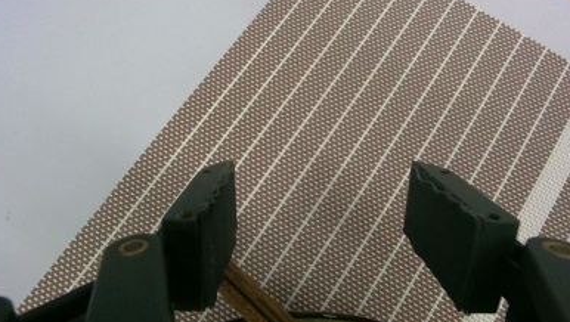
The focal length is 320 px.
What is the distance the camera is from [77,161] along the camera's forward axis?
142mm

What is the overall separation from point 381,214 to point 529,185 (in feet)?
0.228

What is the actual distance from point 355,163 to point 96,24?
0.459 feet

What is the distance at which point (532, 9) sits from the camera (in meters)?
0.160

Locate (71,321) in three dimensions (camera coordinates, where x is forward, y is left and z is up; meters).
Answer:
(0.063, 0.042, -0.032)

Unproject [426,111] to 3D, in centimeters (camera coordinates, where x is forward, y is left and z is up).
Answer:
(14.8, -6.6, 2.3)

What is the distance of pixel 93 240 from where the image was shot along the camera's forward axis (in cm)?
13.5

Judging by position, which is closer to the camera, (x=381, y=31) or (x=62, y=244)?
(x=62, y=244)

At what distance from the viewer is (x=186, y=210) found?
0.072 m

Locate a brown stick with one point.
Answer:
(265, 303)

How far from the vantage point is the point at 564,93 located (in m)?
0.150

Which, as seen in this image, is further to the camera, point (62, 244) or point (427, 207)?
point (62, 244)

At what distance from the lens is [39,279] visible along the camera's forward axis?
0.131m

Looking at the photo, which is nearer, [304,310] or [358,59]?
[304,310]

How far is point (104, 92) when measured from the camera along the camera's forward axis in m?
0.149

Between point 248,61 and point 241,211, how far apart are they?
7.1cm

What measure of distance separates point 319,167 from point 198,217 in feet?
0.262

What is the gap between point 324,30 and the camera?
0.156 meters
